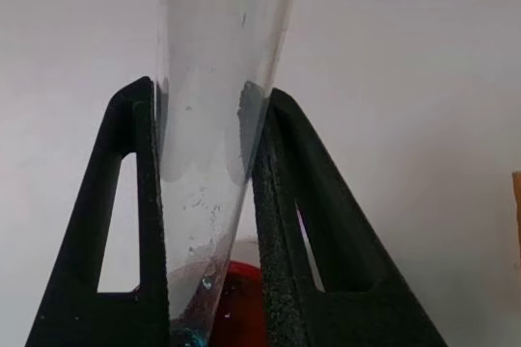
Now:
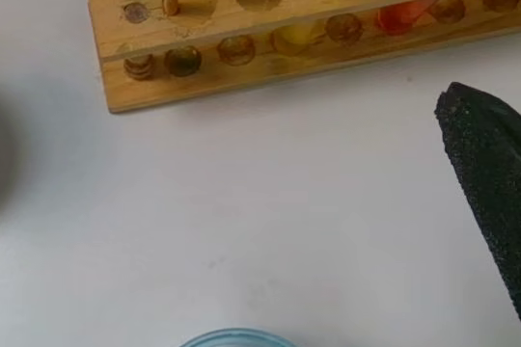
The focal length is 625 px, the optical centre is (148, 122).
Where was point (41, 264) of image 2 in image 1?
out of view
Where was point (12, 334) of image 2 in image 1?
out of view
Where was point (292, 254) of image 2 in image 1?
out of view
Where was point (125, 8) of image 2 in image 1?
out of view
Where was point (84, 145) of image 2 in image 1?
out of view
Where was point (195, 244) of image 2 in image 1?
out of view
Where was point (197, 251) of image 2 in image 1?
out of view
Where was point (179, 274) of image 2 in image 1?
out of view
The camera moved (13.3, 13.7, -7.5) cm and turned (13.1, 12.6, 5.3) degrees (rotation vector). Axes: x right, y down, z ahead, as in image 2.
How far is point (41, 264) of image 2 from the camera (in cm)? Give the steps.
Match in image 1: out of view, so can't triangulate
Depth by eye ≈ 32.3 cm
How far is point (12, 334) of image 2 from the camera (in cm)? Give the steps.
Match in image 1: out of view, so can't triangulate
Depth by eye ≈ 31.3 cm
